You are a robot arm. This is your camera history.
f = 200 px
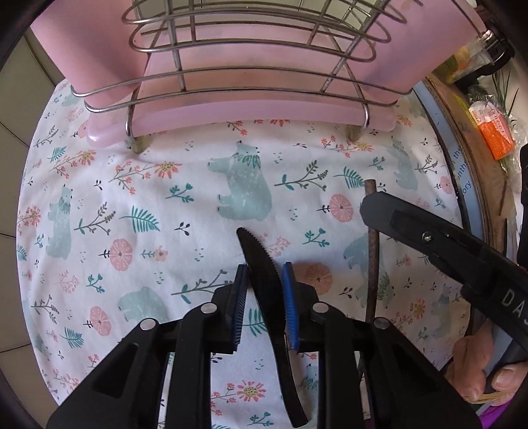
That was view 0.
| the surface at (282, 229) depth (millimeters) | 136 |
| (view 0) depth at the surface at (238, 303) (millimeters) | 88 |
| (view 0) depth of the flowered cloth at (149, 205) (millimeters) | 123 |
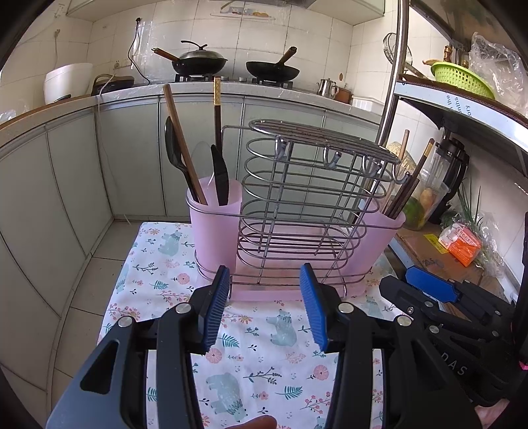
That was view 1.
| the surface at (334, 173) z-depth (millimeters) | 1070 |
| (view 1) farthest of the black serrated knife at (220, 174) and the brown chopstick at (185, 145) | black serrated knife |
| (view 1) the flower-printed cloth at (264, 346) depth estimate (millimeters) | 229 |
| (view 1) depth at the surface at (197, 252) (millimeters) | 244 |
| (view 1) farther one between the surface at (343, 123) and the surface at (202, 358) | surface at (343, 123) |
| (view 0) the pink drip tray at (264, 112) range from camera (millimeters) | 123 |
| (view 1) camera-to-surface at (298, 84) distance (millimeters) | 1232 |
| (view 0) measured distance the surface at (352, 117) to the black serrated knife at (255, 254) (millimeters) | 125 |
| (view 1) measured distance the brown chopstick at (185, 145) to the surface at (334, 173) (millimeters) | 1020 |
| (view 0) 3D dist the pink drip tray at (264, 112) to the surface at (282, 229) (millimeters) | 80 |
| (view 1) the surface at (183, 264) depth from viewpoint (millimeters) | 318 |
